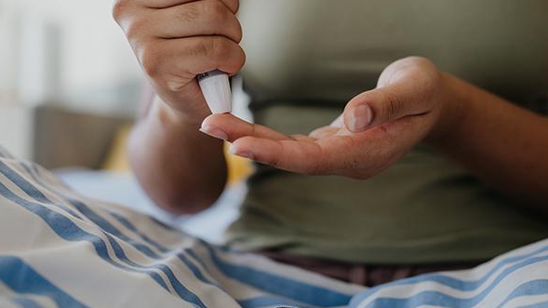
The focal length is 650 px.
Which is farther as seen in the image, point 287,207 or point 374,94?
point 287,207

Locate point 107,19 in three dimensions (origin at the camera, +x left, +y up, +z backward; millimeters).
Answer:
(673, 545, -2604)

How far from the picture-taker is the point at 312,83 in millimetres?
728

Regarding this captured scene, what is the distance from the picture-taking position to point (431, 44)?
0.73 meters

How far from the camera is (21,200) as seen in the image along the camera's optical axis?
421 millimetres

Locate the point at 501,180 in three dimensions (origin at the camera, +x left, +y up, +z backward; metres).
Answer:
(-0.23, -0.03, -0.66)

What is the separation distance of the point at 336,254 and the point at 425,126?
197mm

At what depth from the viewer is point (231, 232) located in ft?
2.44

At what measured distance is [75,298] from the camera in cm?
36

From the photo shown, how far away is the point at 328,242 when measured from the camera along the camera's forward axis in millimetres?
673

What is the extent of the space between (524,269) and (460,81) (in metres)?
0.23

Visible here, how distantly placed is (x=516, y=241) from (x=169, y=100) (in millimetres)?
399

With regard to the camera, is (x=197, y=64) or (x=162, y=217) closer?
(x=197, y=64)

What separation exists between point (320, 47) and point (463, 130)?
0.19m

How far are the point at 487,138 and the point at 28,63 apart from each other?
101 inches

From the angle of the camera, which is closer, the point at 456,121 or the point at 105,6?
the point at 456,121

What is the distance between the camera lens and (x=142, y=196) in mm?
1365

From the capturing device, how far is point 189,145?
72 cm

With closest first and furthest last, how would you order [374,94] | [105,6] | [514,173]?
[374,94] → [514,173] → [105,6]

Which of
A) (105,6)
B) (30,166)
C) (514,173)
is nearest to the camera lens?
(30,166)

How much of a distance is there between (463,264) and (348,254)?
12 centimetres

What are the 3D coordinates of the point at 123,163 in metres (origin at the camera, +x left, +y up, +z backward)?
(0.49, -0.03, -2.12)

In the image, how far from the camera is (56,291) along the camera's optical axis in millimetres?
356
